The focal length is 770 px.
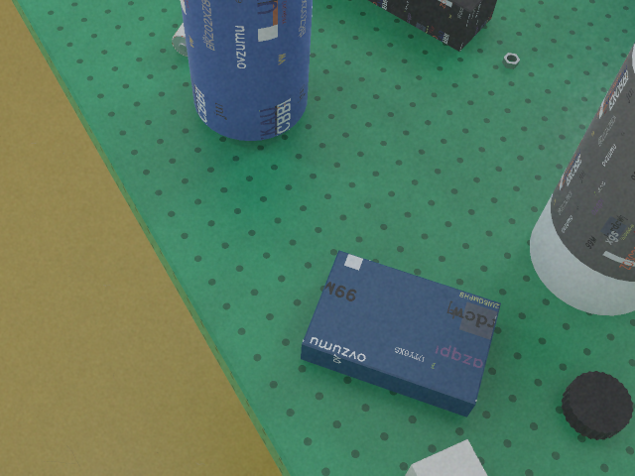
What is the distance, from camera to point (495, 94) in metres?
0.506

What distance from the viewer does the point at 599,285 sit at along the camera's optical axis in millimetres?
400

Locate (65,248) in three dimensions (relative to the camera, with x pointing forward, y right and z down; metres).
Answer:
(1.443, -0.474, 0.020)

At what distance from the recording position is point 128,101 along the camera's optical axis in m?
0.488

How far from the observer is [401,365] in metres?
0.381

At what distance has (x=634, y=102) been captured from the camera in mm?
316

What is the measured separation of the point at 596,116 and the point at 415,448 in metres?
0.182

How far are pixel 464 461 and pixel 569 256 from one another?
0.398 ft

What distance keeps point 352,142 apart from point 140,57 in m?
0.155

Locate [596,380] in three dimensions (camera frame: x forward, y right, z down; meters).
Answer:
(0.392, 0.143, 0.073)

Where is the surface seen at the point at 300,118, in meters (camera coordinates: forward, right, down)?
(0.479, -0.011, -0.075)

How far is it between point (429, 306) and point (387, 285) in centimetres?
2.5

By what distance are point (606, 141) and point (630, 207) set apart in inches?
1.28

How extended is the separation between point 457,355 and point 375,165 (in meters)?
0.139

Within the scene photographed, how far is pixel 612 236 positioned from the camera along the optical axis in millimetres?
367

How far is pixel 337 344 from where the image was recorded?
0.385 meters

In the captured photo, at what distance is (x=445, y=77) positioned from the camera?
51.1 centimetres

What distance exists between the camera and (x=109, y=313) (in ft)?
4.520
